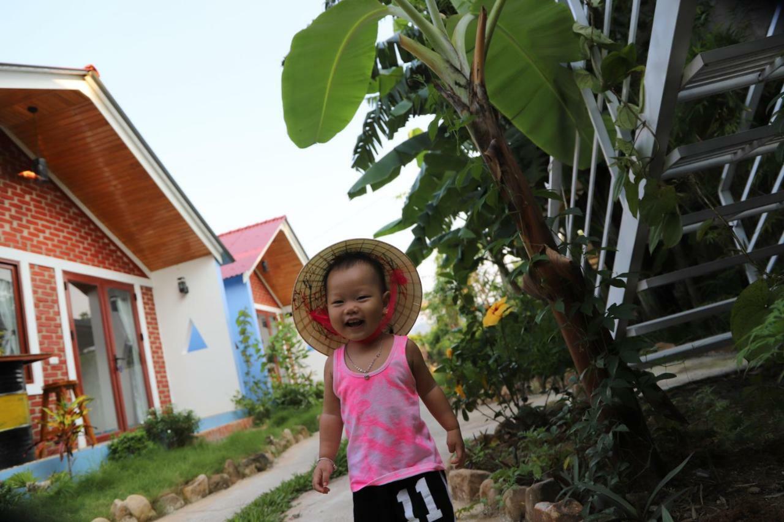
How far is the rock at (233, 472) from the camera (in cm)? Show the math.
Endpoints: (226, 461), (241, 478)
Real size ≈ 20.5 cm
Size in the image = √((241 − 226)² + (478 − 461)²) = 23 px
Focal length ≈ 610 px
Distance from the camera = focal length × real size / size in the image = 610 × 20.5 / 23 = 543.7 cm
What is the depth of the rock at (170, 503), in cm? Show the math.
Endpoints: (156, 509), (182, 497)
Real size ≈ 21.6 cm
Size in the image = √((182 − 156)² + (509 − 497)²) = 29 px
Distance from the camera = focal length × real size / size in the image = 610 × 21.6 / 29 = 454.3 cm
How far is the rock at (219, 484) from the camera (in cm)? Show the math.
Endpoints: (208, 482), (232, 482)
Real size ≈ 20.1 cm
Size in the image = 232 − 208 = 24 px
Distance from the camera = focal length × real size / size in the image = 610 × 20.1 / 24 = 510.9 cm
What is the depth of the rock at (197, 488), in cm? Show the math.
Endpoints: (184, 498), (208, 480)
Real size ≈ 24.1 cm
Size in the image = √((208 − 184)² + (498 − 480)²) = 30 px
Distance from the camera = focal length × real size / size in the image = 610 × 24.1 / 30 = 490.0 cm
